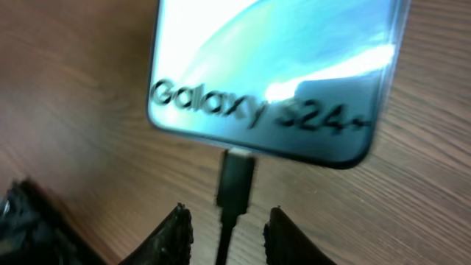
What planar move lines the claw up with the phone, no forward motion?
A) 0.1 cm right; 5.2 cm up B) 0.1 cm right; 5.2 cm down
A

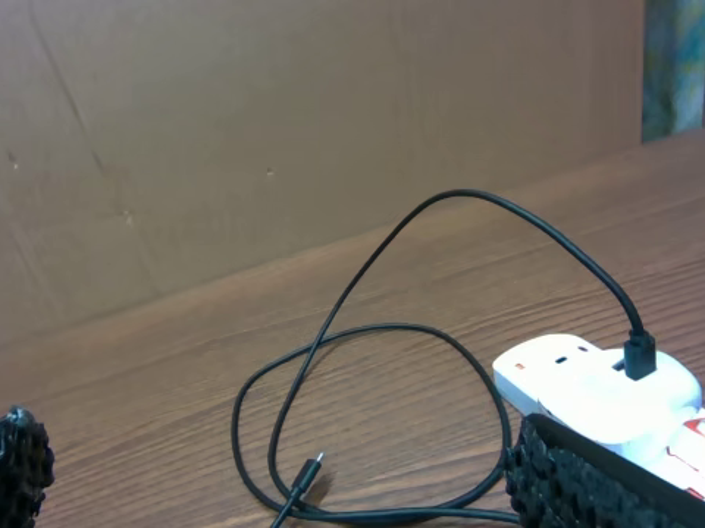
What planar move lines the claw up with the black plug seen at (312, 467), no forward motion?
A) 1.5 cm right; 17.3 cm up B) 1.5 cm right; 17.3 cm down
B

